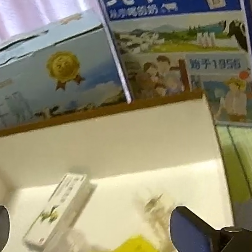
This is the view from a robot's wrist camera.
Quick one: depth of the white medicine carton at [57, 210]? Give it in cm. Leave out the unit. 45.0
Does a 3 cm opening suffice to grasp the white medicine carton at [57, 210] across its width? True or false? false
